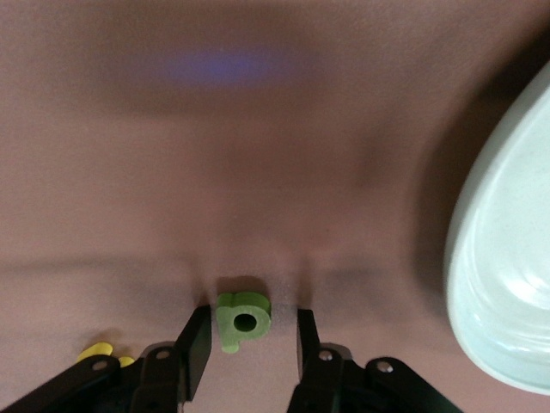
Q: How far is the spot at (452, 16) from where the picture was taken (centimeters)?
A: 9.8 cm.
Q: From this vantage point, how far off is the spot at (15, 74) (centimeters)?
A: 10.0 cm.
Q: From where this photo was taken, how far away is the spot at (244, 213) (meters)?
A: 0.130 m.
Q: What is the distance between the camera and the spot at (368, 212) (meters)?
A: 0.132 m.
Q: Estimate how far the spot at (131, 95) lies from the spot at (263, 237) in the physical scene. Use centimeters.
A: 7.0 cm.
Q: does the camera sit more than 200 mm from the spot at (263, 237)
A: No.
